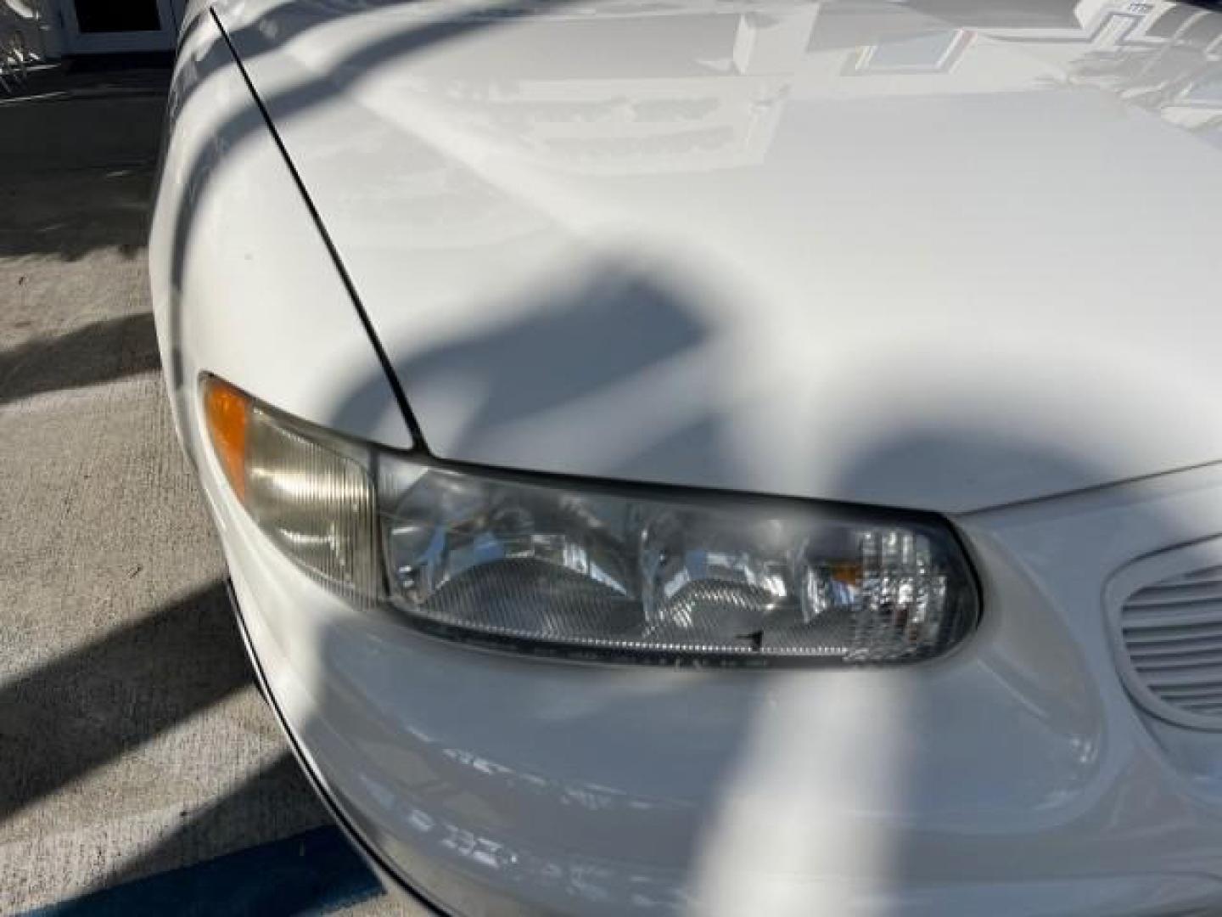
Report the depth value at the amber turn signal lens at pixel [229, 430]. [feet] I'd estimate 5.1 ft.
Report the depth value at the headlight assembly. [feet] I'd estimate 4.6 ft.
Report the depth value at the point at [1104, 365]. [feet] I'd estimate 4.5 ft.
Report the depth value at the point at [739, 704]. [feet] I'd estimate 4.4 ft.
Report the depth value at the point at [425, 291]. [feet] I'd estimate 4.8 ft.
Report the depth value at the point at [388, 546]. [feet] I'd estimate 4.6 ft.
Please compute the straight-line distance between the headlight assembly at pixel [593, 554] and the amber turn signal lens at pixel [229, 430]. [feet] Approximately 1.2 ft.
